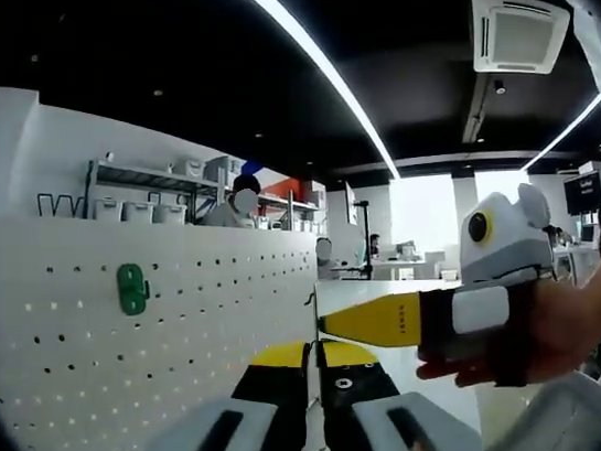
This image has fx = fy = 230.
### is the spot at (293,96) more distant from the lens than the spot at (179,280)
yes

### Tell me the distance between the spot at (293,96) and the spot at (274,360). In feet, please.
10.1 ft

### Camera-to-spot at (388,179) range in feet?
17.6 ft

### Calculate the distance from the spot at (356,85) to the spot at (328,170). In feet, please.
8.9 ft

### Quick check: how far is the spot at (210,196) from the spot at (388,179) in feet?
13.7 ft

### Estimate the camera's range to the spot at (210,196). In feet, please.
10.3 ft

